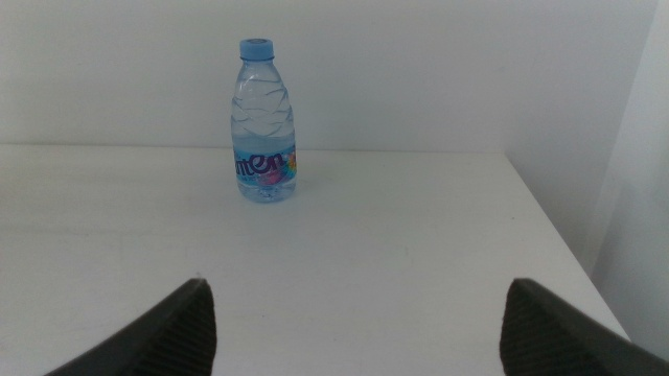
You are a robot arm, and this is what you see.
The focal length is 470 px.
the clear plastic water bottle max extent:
169mm.
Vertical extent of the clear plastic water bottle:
163mm.
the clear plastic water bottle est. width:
63mm.
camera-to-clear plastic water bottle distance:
482mm.
